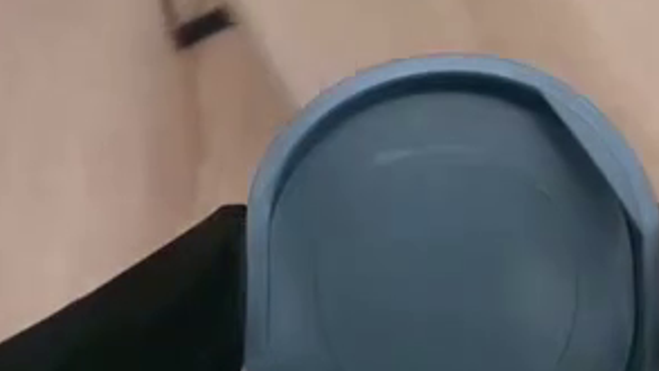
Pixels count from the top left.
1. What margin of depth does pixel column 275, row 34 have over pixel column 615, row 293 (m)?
0.077 meters.
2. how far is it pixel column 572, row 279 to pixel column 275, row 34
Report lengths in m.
0.103 meters.
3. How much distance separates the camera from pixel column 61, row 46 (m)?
0.321 meters.
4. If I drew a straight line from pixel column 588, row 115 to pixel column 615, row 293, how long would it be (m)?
0.026 meters.
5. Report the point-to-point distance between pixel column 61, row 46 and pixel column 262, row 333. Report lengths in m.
0.257 meters.
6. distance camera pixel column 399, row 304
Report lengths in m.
0.104 meters.
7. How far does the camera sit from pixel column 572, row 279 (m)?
0.104 meters.
